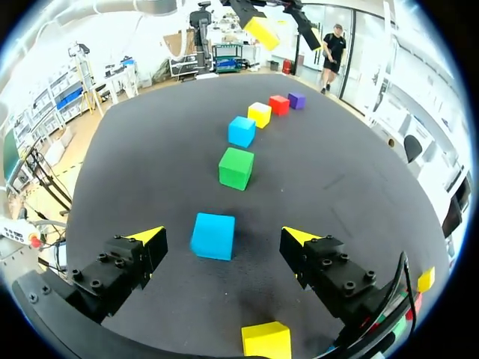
Input: What's the grasp width for the green cube at (235,166)? Answer in cm.
Output: 3.2
Input: When you look at this photo, can you tell me which of the two, the small blue cube at (242,129) or the yellow cube at (258,111), is positioned farther away from the camera that took it?
Output: yellow cube
